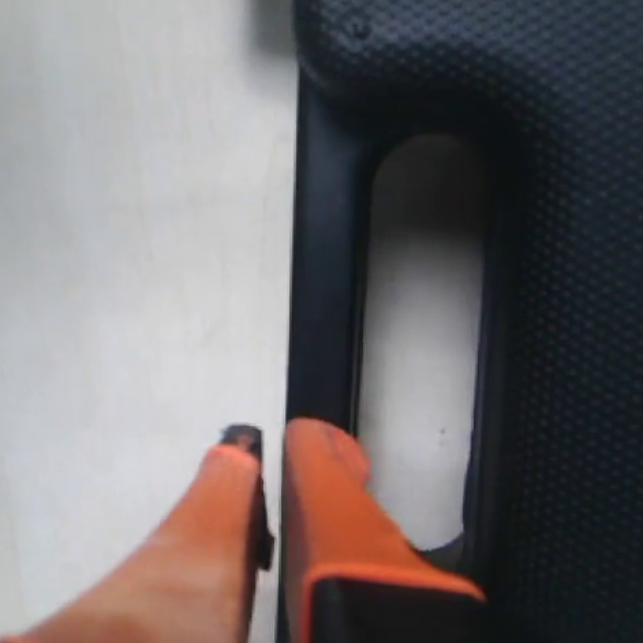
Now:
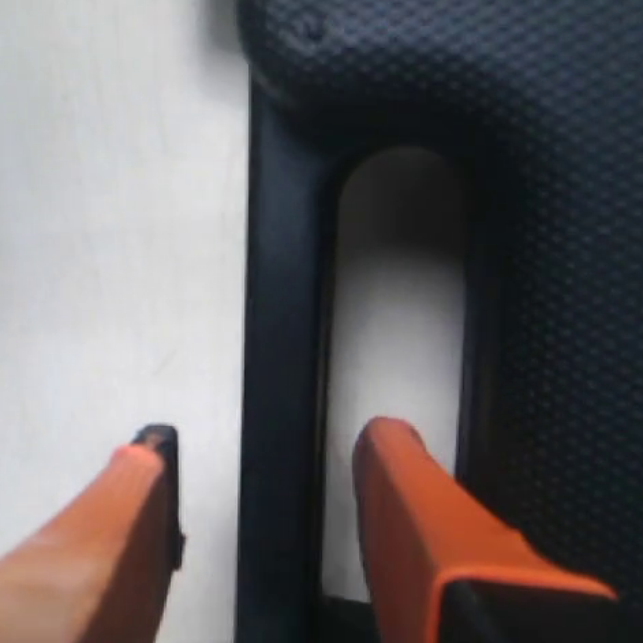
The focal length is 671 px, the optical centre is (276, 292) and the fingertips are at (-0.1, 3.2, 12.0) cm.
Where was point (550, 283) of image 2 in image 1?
[556, 255]
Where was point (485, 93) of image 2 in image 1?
[504, 81]
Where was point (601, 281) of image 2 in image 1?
[598, 252]
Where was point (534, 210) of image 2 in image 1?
[544, 182]
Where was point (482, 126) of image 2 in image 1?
[501, 109]
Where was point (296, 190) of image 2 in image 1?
[337, 174]
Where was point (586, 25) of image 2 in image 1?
[591, 22]
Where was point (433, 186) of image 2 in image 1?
[457, 172]
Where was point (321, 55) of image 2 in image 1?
[366, 50]
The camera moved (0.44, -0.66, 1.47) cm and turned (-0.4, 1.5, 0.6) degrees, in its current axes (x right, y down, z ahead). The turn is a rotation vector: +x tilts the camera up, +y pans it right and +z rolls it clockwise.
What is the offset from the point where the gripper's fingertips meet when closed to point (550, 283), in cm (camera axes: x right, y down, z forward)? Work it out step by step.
Match in image 1: (556, 255)
Lens distortion: small
Corrected for the turn = (556, 255) rotated by (0.4, -1.5, -0.6) degrees = (535, 248)
Disparity in y = 248 - 283 = -35 px
Pixels from centre = 248 - 292 = -44 px
Depth = (focal length * move down - pixels from centre * move ahead) / disparity = (671 * (-0.66) - (-44) * 1.47) / (-35) = (-442.86 - (-64.68)) / (-35) = -378.18 / (-35) = 10.8 cm
Right of the camera = (x - centre x) * depth / focal length = (550 - 276) * 10.8 / 671 = 4.4 cm
Down from the camera = (y - centre y) * depth / focal length = (283 - 292) * 10.8 / 671 = -0.1 cm
Offset = (right, down, depth) - fingertips = (4.4, -0.1, 10.8) - (-0.1, 3.2, 12.0) = (4.5, -3.3, -1.2) cm
Between the fingers? no
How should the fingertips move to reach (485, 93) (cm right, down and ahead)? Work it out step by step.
Match in image 1: (504, 81)
Lens distortion: small, but there's too little parallax to triangulate reliably
Depth ~ 10.7 cm
Right of the camera = (x - centre x) * depth / focal length = (485 - 276) * 10.7 / 671 = 3.3 cm
Down from the camera = (y - centre y) * depth / focal length = (93 - 292) * 10.7 / 671 = -3.2 cm
Offset = (right, down, depth) - fingertips = (3.3, -3.2, 10.7) - (-0.1, 3.2, 12.0) = (3.4, -6.4, -1.3) cm
Between the fingers? no
